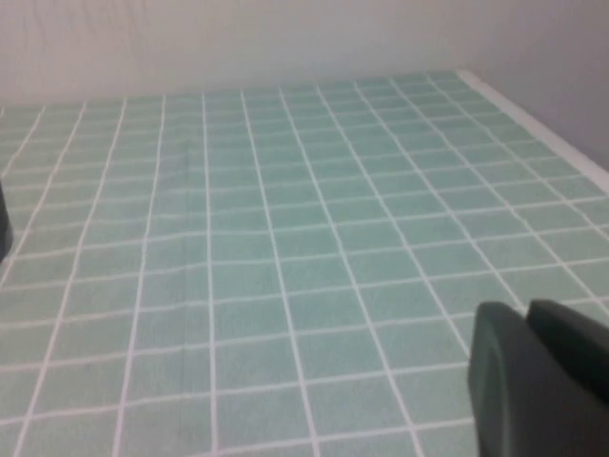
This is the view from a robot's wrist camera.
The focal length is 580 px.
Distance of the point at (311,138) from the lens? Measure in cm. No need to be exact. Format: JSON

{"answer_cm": 61}

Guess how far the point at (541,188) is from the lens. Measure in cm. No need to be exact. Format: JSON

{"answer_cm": 51}

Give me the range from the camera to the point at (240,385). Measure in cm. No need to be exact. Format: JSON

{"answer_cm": 32}

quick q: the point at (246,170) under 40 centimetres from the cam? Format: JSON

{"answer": false}

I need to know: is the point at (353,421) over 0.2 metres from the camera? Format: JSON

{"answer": true}

